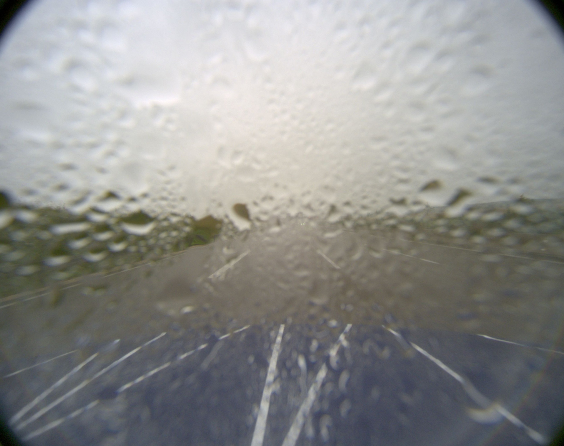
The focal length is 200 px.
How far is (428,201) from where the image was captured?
50.1 meters

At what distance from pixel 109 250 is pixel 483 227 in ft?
71.2

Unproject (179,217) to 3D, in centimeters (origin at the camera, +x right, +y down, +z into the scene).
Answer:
(-1435, -112, 2752)

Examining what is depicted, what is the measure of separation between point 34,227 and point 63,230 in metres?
1.11

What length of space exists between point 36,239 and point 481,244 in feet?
72.6

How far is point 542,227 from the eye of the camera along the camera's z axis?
8.29 metres

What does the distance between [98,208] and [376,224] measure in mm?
26106

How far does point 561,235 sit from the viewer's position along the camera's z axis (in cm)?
732

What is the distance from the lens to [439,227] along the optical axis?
13553 millimetres

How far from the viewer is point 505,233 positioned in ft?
31.1

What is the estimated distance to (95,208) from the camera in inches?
593

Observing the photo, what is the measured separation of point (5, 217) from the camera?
975 cm

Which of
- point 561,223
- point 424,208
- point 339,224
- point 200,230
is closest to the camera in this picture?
point 561,223

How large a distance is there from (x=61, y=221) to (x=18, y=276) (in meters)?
9.41

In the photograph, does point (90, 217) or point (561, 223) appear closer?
point (561, 223)

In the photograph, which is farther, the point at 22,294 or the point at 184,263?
the point at 184,263

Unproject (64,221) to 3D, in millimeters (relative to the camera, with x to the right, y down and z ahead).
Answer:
(-13172, -228, 11926)

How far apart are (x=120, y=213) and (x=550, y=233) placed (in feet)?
86.8

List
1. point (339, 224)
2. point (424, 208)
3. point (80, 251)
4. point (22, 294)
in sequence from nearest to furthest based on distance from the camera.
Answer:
point (22, 294), point (80, 251), point (339, 224), point (424, 208)

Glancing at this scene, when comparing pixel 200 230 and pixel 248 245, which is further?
pixel 200 230

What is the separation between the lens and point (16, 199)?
11.1 m

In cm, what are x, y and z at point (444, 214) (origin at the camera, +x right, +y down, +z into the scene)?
(3479, -230, 4271)

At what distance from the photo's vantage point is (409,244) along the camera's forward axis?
12.9 m
